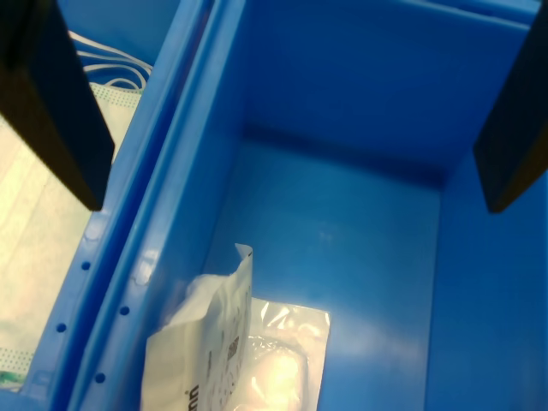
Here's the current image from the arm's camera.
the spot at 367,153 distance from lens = 35.0 cm
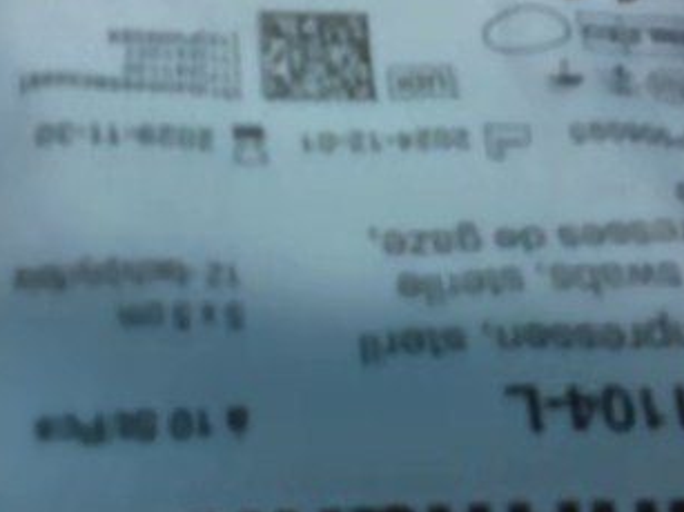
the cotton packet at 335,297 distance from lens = 8.6 cm
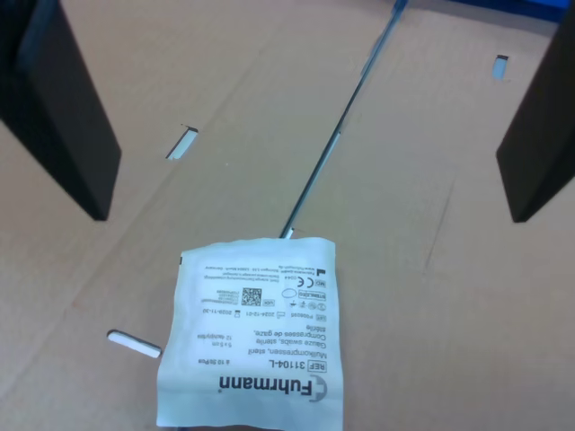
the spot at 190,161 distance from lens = 32.6 cm
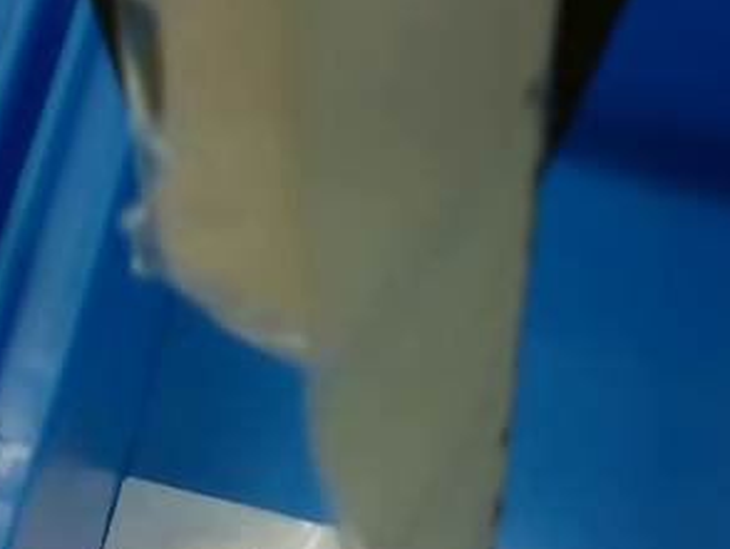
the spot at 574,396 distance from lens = 33.7 cm
